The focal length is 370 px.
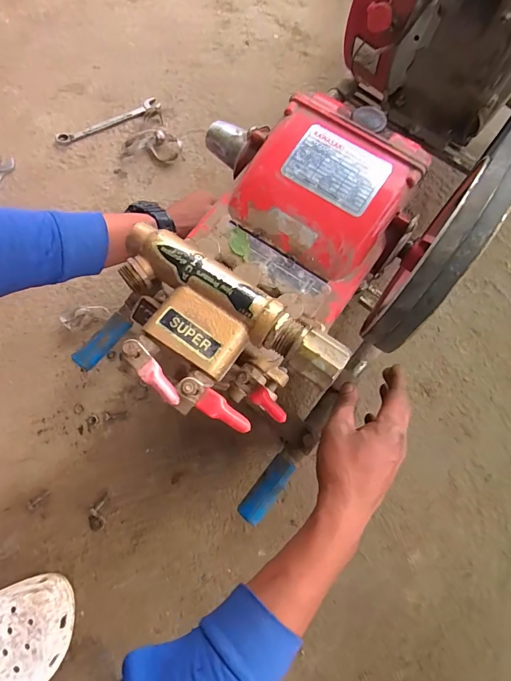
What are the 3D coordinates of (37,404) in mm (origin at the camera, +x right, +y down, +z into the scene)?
(-301, 88, 515)

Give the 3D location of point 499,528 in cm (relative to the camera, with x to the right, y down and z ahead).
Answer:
(31.9, 24.5, 48.7)

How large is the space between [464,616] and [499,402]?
27.6cm

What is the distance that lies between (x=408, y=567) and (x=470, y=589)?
0.275 feet

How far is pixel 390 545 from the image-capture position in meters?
0.472

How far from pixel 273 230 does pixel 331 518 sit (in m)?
0.249

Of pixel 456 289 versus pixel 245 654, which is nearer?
pixel 245 654

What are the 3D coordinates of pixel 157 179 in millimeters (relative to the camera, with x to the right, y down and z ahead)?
(-163, -267, 616)

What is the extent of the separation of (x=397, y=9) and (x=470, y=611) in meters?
0.720

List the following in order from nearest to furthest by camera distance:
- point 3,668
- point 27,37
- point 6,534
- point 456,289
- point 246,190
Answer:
point 246,190 < point 3,668 < point 6,534 < point 456,289 < point 27,37

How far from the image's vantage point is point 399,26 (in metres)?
0.429

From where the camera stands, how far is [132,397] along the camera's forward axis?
0.518 m

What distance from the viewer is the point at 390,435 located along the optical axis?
333mm

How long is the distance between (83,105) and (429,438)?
77.5 centimetres

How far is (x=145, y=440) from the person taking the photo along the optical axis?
503 mm

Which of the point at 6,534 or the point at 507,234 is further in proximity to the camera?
the point at 507,234

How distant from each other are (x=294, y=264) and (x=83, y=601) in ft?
1.559

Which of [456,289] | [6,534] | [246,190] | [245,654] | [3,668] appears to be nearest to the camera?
[245,654]

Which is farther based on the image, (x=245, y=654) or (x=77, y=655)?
(x=77, y=655)

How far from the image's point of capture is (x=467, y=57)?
439mm

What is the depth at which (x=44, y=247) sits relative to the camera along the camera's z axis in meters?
0.352

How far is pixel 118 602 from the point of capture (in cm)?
45.7

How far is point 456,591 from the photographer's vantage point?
1.534 ft
